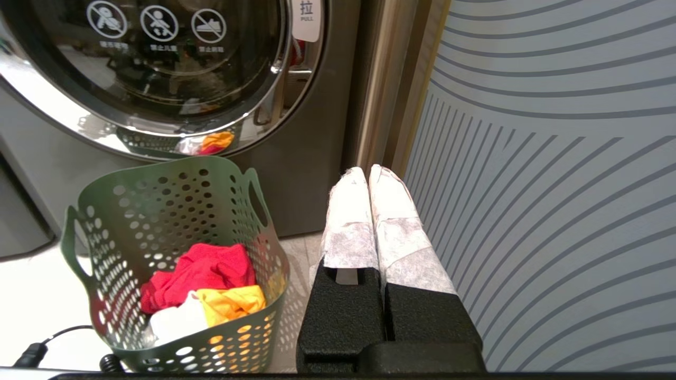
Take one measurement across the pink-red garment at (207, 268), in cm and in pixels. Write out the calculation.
Physical size ≈ 24.0 cm
Endpoints: (141, 288), (249, 257)
Size in the image = sqrt((249 - 141)^2 + (288 - 257)^2) = 112 px
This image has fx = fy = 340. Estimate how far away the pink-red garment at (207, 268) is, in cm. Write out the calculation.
Distance = focal length * physical size / size in the image = 340 * 24.0 / 112 = 72.9 cm
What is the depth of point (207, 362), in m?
0.49
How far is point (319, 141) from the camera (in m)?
0.77
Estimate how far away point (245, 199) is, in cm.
66.5
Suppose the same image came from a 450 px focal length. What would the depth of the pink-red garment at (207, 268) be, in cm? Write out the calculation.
Distance = focal length * physical size / size in the image = 450 * 24.0 / 112 = 96.4 cm
